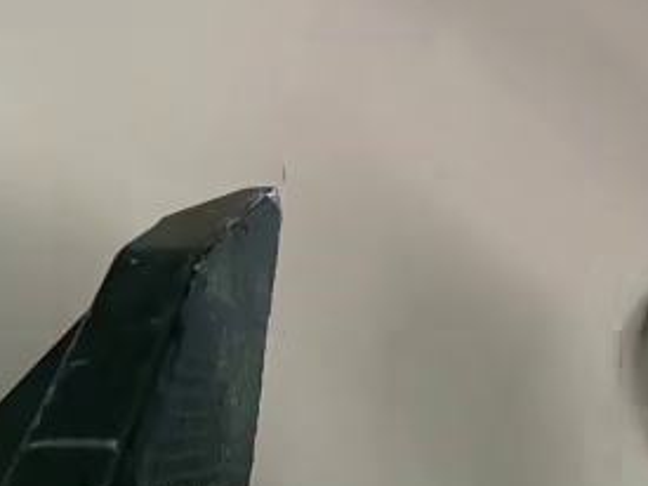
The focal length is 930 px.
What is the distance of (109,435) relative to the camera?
64 mm

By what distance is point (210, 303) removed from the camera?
7.8 cm

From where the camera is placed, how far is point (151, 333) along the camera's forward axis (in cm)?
7.0

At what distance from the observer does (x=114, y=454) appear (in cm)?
6.3

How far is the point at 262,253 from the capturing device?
94mm

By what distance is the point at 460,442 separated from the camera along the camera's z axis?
0.401ft

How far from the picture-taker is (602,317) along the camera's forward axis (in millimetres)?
139

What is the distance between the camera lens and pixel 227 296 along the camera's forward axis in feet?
0.270

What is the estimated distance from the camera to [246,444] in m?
0.086

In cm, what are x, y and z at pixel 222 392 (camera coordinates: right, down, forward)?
(-0.8, 1.2, 8.0)

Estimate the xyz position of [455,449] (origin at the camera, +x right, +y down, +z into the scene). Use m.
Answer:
(0.017, 0.026, 0.121)

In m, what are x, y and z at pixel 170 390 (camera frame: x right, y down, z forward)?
(-0.011, 0.010, 0.069)
